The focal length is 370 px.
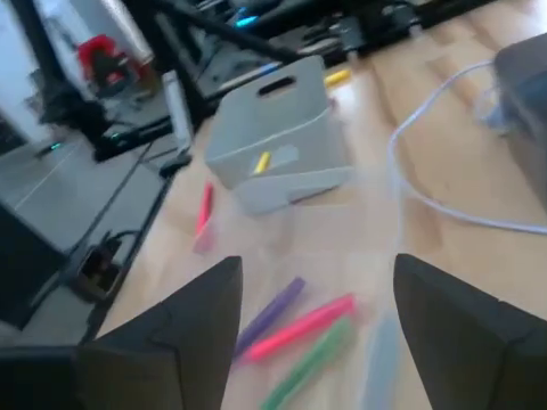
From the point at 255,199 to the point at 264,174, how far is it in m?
0.04

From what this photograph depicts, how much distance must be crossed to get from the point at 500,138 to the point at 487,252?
139mm

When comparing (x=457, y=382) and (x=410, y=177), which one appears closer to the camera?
(x=457, y=382)

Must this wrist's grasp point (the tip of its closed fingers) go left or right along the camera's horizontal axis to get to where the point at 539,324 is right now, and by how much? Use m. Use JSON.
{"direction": "right", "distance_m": 0.034}

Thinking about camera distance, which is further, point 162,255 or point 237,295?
point 162,255

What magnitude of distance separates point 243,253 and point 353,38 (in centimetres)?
48.2

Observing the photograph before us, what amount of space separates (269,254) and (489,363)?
290 mm

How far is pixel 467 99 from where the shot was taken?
0.40 m

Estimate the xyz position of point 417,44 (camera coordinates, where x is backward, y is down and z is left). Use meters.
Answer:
(-0.576, -0.254, -0.229)

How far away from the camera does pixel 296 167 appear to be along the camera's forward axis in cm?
36.5

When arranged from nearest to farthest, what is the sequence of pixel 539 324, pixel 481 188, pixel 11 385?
pixel 11 385, pixel 539 324, pixel 481 188

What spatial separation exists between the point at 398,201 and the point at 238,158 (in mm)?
154

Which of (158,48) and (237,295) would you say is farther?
(158,48)

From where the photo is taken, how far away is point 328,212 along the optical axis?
35.7 centimetres

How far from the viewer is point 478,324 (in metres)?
0.07

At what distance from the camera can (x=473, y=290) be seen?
7.9 centimetres

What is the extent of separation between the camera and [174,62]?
26.67 inches

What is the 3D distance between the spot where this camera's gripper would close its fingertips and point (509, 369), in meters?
0.06

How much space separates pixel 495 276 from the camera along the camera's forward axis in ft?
0.77

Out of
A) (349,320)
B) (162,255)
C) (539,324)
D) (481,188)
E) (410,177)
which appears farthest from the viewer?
(162,255)

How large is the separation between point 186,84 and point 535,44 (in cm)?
57.2

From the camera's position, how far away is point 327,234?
1.096ft

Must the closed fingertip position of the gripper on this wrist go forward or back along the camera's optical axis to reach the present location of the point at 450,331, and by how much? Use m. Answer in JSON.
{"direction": "back", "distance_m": 0.034}

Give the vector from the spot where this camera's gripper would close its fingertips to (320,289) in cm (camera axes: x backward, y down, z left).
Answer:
(-18.1, 4.8, -2.3)

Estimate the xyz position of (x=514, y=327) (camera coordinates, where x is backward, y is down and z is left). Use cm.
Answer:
(-6.2, 2.1, -4.2)

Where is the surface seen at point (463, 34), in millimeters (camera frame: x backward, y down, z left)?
(-536, -253, -282)

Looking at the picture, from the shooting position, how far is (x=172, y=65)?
68.0 centimetres
